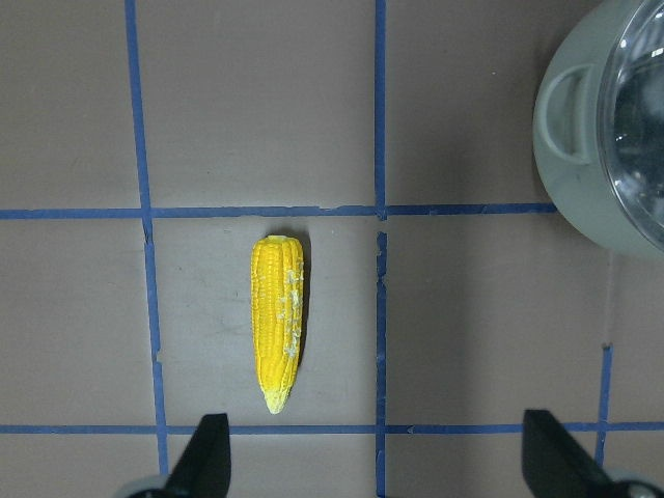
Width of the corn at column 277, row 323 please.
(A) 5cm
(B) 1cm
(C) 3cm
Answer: A
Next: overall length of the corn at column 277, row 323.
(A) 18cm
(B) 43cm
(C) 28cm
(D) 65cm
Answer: A
